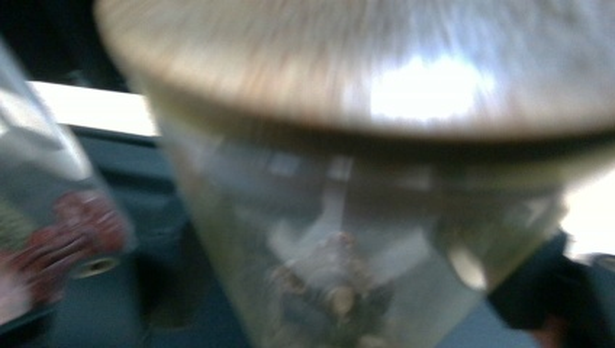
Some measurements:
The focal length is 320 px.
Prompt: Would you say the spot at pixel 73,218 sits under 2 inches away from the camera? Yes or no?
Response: no

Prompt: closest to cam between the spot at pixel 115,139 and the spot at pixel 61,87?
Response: spot at pixel 115,139

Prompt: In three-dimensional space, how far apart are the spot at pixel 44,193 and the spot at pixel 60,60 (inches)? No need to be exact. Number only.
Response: 56

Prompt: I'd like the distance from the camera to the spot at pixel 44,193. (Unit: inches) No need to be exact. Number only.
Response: 4

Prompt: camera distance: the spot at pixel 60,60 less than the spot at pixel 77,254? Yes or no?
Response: no

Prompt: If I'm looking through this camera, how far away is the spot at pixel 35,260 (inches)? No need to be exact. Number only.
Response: 4

